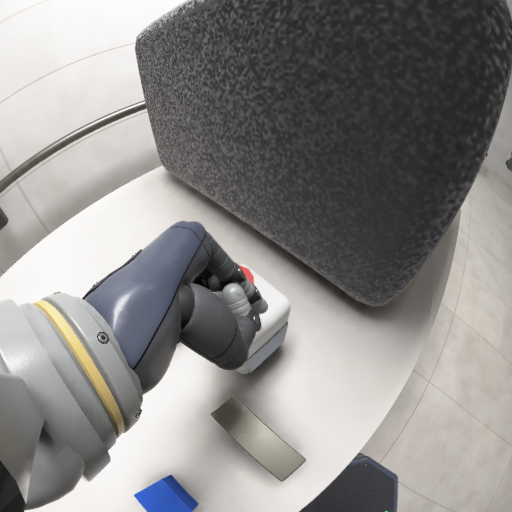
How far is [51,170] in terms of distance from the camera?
0.907 m

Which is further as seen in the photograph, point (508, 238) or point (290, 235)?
point (508, 238)

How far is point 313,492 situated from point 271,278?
1.204ft

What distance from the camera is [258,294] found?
0.179 metres

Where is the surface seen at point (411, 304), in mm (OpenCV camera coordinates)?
(299, 93, 358)

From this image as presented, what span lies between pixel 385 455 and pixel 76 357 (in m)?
1.416

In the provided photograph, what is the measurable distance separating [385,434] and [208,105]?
150.2 cm

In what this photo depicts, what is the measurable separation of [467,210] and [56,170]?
4139 mm

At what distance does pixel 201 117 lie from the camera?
354 mm

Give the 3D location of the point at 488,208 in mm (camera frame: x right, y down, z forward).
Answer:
(3533, -722, 2089)

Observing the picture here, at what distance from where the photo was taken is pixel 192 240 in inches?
4.67

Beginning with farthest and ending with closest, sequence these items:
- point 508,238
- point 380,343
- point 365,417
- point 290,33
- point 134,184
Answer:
point 508,238 → point 134,184 → point 380,343 → point 365,417 → point 290,33

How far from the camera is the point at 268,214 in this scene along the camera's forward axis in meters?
0.382

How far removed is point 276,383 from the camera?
292 mm

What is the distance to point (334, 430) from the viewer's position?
0.238 metres

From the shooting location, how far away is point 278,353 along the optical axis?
32.3 centimetres

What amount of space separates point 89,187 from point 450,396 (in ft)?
8.793

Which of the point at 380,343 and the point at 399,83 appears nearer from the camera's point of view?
the point at 399,83

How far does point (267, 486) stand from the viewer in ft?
0.622

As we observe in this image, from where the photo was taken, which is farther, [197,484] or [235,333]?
[197,484]

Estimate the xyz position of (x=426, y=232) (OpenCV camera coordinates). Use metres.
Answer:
(0.183, -0.025, 0.195)

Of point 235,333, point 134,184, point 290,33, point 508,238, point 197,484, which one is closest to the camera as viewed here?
point 235,333

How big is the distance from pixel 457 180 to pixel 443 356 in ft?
5.053
